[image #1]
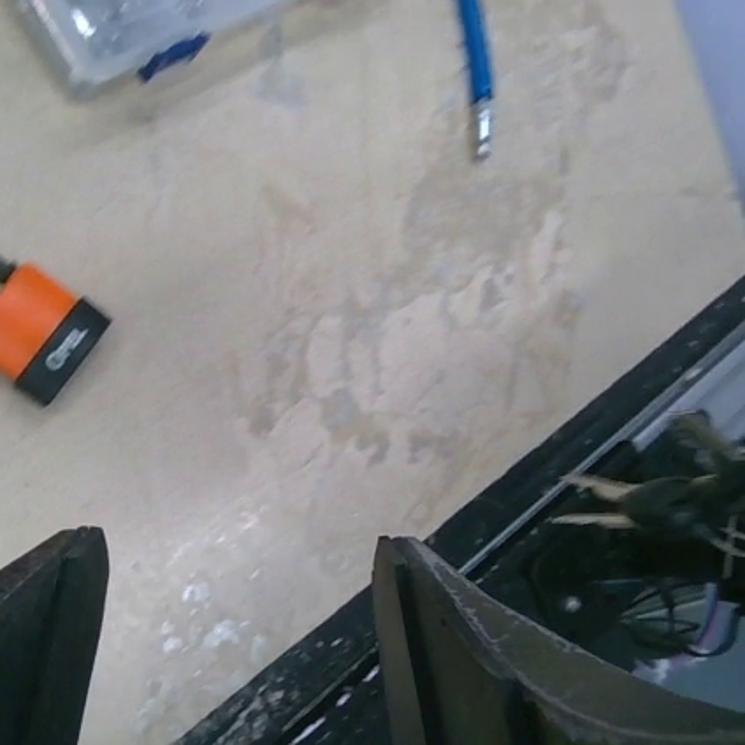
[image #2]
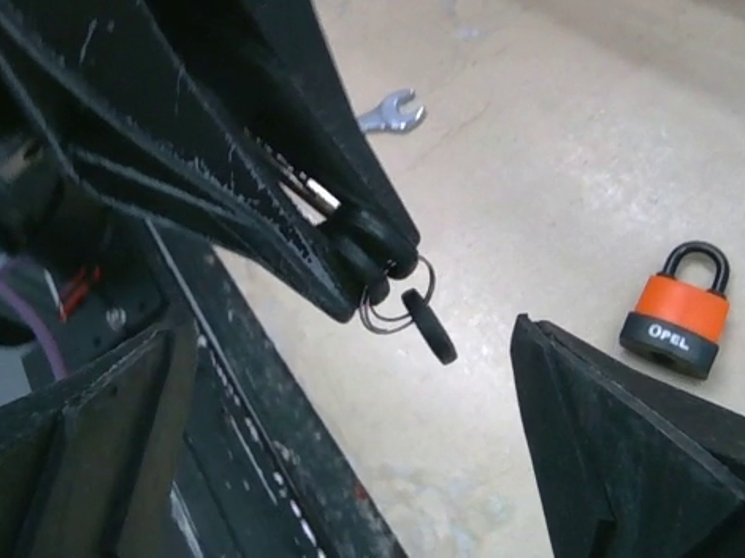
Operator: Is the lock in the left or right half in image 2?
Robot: Right
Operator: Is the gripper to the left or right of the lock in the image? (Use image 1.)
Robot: Right
